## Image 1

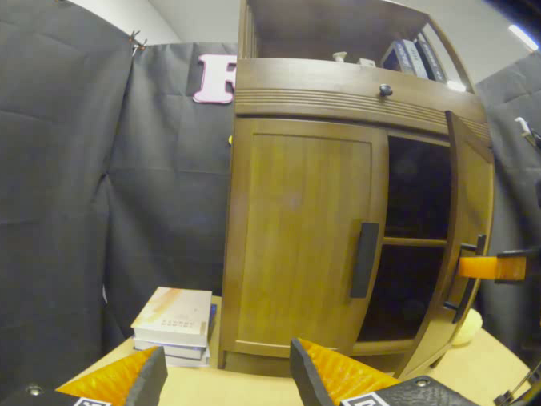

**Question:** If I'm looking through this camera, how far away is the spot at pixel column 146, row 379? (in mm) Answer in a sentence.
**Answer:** The distance between the lens and the spot at pixel column 146, row 379 is 77 mm.

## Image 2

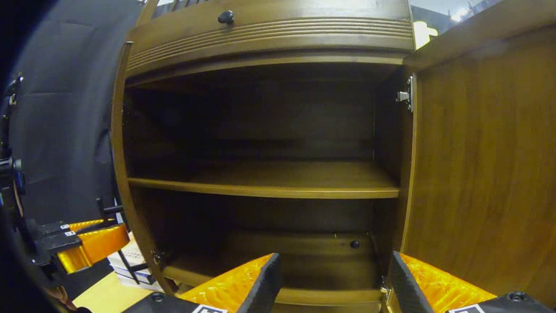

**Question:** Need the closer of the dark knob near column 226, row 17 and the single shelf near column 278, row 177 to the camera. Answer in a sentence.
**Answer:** Depth-wise, of the dark knob near column 226, row 17 and the single shelf near column 278, row 177, the nearer is the dark knob.

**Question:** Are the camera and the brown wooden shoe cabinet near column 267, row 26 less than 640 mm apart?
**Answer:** Yes.

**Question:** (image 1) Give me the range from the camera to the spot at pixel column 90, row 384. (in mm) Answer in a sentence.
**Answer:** The scene depth at the spot at pixel column 90, row 384 is 57 mm.

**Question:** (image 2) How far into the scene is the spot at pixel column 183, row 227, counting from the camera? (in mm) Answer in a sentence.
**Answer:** The distance between the lens and the spot at pixel column 183, row 227 is 511 mm.

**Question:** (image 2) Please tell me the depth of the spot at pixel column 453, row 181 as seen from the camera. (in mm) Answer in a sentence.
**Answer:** The camera is separated from the spot at pixel column 453, row 181 by 145 mm.

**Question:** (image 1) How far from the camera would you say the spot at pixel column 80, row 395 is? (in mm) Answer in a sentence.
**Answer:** The camera is separated from the spot at pixel column 80, row 395 by 48 mm.

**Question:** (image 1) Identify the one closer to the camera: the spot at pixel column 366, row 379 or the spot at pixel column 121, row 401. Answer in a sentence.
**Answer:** Between the spot at pixel column 366, row 379 and the spot at pixel column 121, row 401, the one closer to the camera is the spot at pixel column 121, row 401.

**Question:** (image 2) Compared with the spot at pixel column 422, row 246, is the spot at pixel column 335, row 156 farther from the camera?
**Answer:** Yes.

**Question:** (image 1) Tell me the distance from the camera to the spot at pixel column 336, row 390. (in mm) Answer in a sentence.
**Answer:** The scene depth at the spot at pixel column 336, row 390 is 74 mm.

